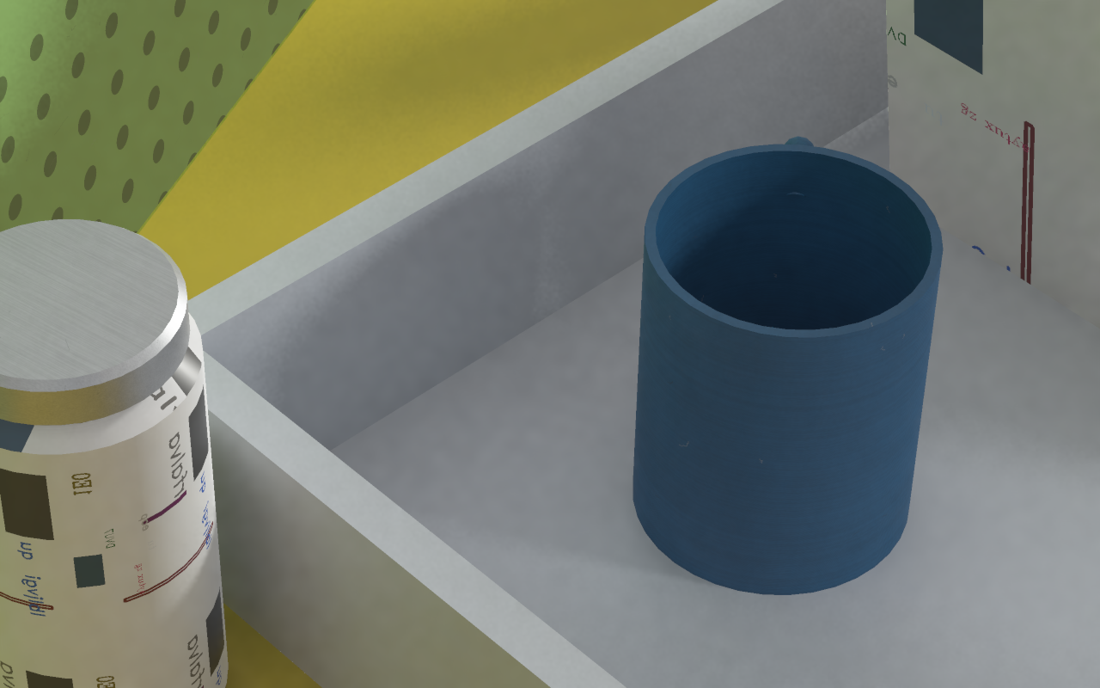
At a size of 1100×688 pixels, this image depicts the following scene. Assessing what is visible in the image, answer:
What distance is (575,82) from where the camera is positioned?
37.00 inches

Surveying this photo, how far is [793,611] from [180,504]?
19.1 cm

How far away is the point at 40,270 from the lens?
0.770 metres

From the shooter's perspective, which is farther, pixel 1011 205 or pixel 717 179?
pixel 1011 205

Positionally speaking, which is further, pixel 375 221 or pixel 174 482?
pixel 375 221

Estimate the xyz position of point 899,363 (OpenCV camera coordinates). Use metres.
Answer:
(0.094, 0.005, 0.840)

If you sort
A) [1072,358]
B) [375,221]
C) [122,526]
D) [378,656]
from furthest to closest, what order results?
[1072,358], [375,221], [378,656], [122,526]

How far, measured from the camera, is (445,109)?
3.447 feet

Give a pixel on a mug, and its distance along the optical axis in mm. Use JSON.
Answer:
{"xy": [775, 408], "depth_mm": 836}

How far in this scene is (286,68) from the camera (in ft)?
3.498

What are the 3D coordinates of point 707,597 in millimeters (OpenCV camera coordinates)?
(44, 71, 884)

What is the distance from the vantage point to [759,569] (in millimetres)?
878

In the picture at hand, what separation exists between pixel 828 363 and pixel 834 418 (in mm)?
21

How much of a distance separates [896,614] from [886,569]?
17 mm

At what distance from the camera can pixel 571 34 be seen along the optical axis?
3.552 ft

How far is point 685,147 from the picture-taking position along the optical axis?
97.6 centimetres

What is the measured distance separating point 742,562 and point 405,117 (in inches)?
9.47

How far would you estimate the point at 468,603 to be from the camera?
2.567ft
